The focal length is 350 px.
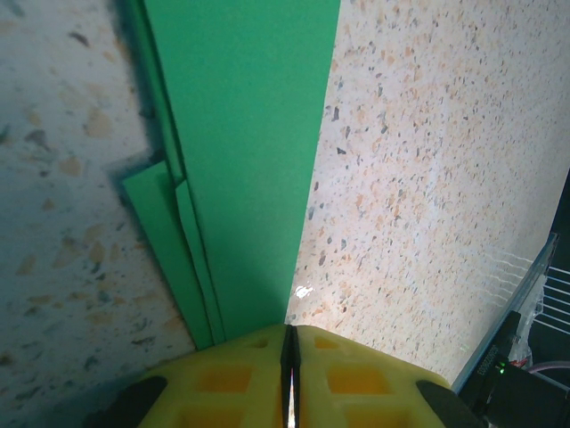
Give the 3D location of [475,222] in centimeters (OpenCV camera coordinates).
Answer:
(11.0, 0.5, 19.9)

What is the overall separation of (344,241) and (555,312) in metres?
0.672

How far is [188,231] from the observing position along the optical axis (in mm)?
63

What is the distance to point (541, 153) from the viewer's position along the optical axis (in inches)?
11.02

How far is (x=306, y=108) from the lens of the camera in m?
0.074

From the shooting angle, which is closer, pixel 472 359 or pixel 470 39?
pixel 470 39

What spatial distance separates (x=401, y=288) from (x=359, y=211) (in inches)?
2.29

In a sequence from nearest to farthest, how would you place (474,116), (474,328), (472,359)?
(474,116), (474,328), (472,359)

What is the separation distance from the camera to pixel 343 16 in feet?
0.257

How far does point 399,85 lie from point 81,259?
0.093 meters

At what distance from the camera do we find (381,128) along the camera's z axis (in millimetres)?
102

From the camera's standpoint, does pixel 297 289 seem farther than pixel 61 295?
Yes

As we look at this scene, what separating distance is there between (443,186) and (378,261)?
51mm

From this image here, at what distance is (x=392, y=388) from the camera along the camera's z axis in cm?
6.0

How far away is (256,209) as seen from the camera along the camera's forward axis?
7.2cm

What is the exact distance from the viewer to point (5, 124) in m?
0.042

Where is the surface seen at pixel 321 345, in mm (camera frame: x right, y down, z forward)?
(8, 29, 77)
